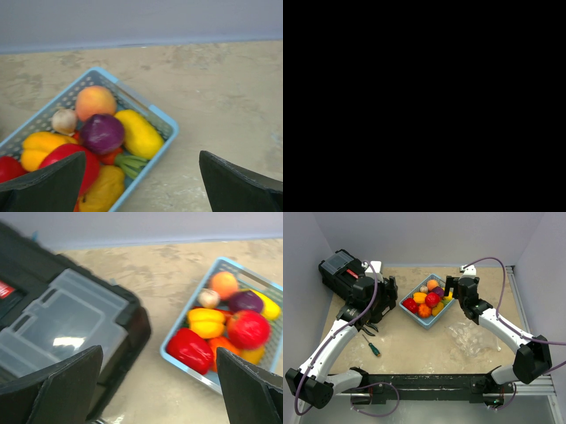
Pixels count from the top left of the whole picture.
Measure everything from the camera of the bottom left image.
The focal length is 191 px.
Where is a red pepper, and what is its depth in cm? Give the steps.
Pixel: (190, 349)
Edge pixels: (172, 337), (212, 362)
Apparent span = sqrt((212 - 172)^2 + (362 - 337)^2) = 47 px
Actual span ≈ 8.9 cm
Distance = focal length * actual span / apparent span = 191 * 8.9 / 47 = 36.2 cm
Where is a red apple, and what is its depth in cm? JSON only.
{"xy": [247, 329], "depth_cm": 35.0}
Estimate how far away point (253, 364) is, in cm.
10.5
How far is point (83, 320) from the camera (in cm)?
23.8
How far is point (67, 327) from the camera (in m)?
0.232
